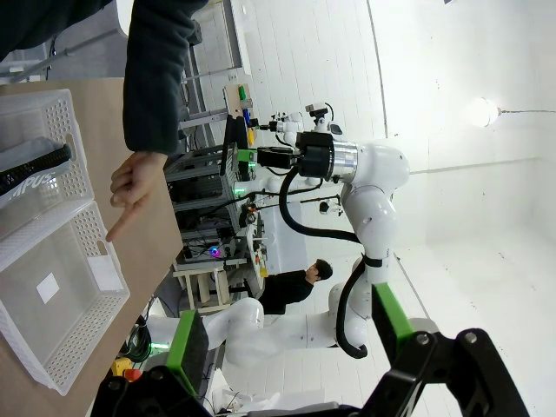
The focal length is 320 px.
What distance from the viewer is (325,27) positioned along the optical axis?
3743 mm

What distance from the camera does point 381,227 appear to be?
572 mm

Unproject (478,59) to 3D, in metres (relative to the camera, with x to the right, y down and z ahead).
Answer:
(2.926, -2.254, 3.571)

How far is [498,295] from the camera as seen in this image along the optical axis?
10.778 feet

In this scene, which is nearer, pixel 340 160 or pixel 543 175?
pixel 340 160

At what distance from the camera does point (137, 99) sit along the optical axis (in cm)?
42.8

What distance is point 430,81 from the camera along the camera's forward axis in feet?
12.664

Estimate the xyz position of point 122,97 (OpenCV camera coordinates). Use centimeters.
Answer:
(-43.0, -31.7, 75.3)

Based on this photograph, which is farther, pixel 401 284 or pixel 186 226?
pixel 401 284

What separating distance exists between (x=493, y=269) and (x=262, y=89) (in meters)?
4.235

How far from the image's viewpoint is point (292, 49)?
3926 millimetres

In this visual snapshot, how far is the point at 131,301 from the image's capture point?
0.706 meters

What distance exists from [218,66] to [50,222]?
4.082 metres

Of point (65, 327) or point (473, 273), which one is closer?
point (65, 327)

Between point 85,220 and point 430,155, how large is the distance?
4.724 meters

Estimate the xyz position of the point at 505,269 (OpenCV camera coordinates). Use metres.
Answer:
(3.257, 0.812, 3.661)

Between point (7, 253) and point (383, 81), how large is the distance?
451.3cm

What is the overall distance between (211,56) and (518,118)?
4763 mm

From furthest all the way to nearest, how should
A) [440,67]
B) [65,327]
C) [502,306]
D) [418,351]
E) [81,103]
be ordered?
[440,67] → [502,306] → [81,103] → [65,327] → [418,351]

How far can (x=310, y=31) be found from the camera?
3789 millimetres

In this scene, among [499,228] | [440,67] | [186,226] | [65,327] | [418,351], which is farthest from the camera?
[499,228]

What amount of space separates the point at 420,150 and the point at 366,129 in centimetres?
89.7

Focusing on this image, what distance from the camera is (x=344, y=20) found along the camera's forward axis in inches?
144.47
